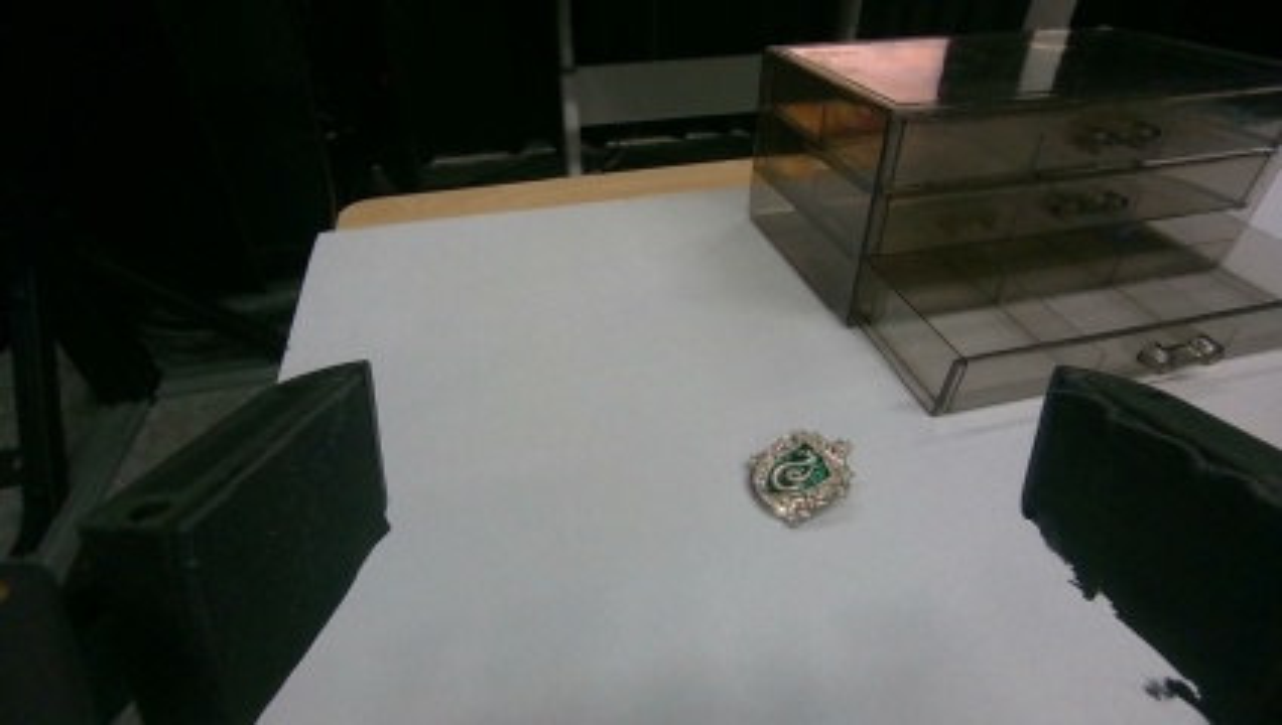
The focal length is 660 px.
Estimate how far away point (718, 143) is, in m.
2.032
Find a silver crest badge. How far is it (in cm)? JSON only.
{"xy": [802, 475], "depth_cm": 23.8}
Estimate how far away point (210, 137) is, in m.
1.214
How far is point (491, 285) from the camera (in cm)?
36.4
